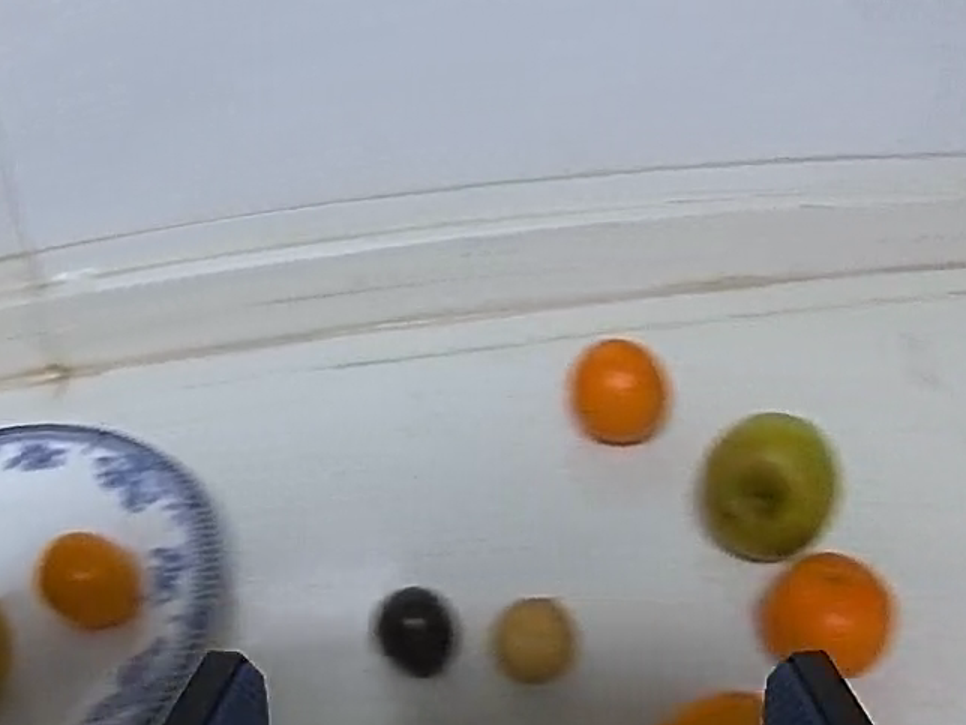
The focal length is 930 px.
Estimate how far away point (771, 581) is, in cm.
30.5
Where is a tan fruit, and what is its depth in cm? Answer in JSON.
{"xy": [536, 643], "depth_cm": 26.5}
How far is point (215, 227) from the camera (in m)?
0.417
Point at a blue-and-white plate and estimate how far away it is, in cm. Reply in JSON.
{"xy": [185, 523], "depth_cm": 32.2}
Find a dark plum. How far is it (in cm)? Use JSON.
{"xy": [416, 628], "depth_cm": 27.0}
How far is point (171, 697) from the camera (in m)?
0.257
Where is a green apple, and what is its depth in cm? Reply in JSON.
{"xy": [771, 485], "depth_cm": 29.1}
